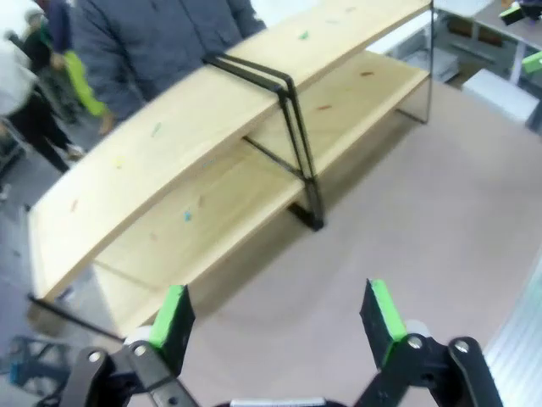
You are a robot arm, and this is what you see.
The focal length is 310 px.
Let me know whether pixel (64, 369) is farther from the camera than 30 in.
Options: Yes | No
Yes
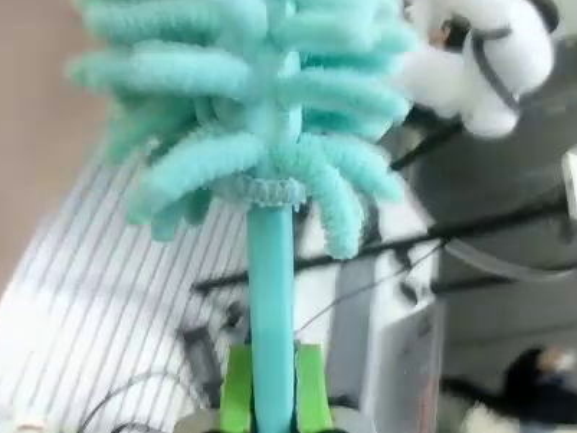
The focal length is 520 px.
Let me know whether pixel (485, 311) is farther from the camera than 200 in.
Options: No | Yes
No
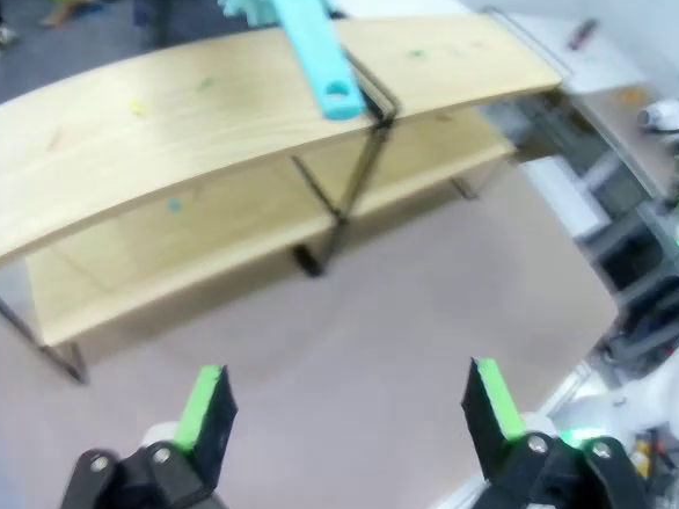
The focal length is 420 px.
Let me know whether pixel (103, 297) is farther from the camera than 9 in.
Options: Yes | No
Yes
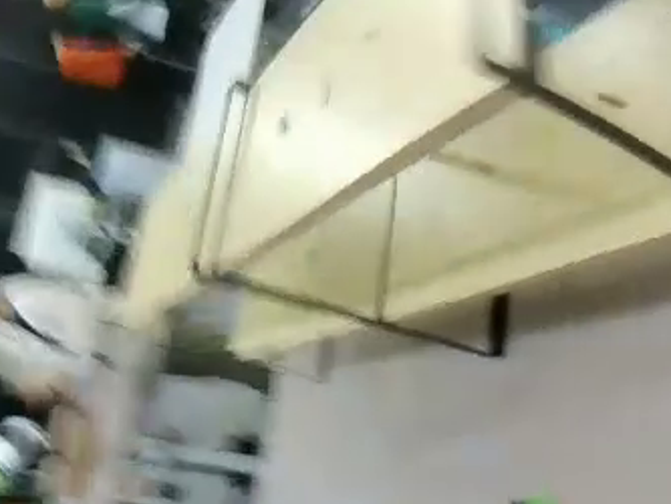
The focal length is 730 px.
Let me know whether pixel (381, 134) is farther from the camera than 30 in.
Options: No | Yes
No
